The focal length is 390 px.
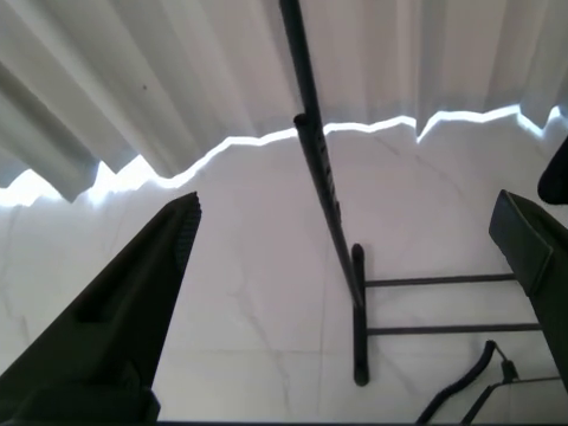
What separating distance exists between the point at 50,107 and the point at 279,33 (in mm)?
767

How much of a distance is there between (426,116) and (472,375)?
0.893 meters

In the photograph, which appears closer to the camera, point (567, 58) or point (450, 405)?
point (450, 405)

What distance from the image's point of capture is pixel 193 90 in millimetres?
1344

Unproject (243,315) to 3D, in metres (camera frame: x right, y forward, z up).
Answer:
(-0.118, 1.165, -0.307)

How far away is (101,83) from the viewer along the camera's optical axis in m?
1.207

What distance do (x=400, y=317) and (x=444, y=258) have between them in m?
0.227

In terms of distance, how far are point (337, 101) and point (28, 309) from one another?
1297mm

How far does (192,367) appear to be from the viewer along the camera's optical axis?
1119mm

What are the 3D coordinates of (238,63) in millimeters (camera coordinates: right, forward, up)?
(-144, 1259, 485)

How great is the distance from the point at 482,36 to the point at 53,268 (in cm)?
162.2

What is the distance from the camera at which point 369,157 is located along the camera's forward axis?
54.33 inches

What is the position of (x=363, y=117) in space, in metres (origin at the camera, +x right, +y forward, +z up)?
(0.310, 1.459, 0.366)

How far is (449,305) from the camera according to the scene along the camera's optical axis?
3.400 feet

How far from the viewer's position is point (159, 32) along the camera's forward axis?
115.6cm

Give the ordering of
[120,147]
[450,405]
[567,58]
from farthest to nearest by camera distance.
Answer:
[120,147], [567,58], [450,405]

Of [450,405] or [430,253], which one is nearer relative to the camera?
[450,405]

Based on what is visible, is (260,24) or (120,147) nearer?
(260,24)

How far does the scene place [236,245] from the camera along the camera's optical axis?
1.305 metres

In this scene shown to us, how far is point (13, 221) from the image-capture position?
5.184 ft

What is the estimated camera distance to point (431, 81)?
1.290 m

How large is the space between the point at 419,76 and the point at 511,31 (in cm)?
29.5

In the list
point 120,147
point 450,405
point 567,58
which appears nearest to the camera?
point 450,405
